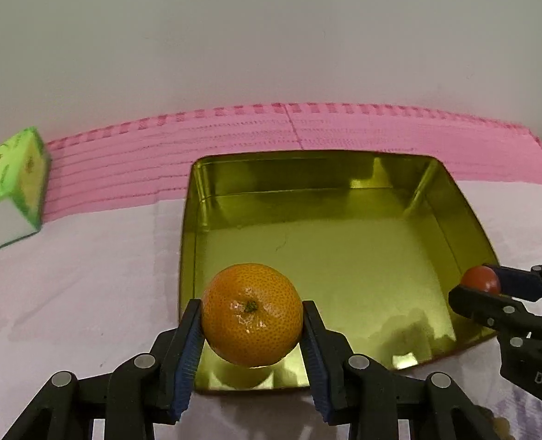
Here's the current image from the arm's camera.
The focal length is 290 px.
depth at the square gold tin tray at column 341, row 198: 26.1 cm.
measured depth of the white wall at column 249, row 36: 29.2 cm.
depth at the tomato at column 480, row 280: 13.7 cm.
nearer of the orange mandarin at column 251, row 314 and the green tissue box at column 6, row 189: The orange mandarin.
